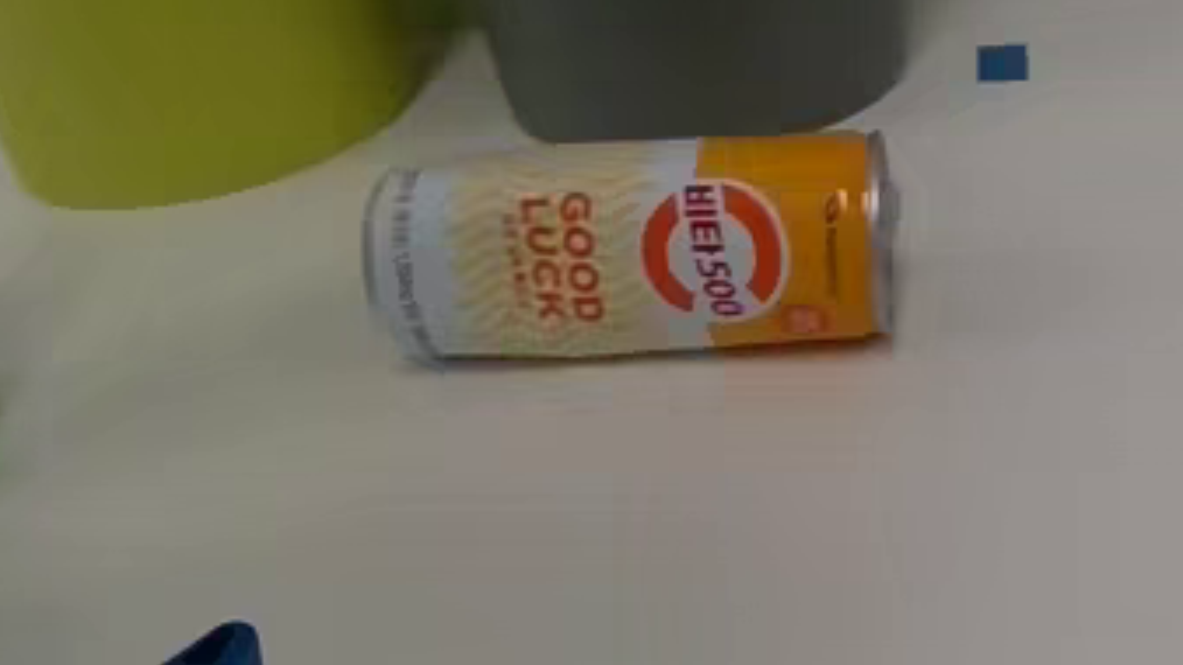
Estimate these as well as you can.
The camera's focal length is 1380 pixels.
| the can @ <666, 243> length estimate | 13.3 centimetres. |
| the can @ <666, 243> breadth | 5.3 centimetres. |
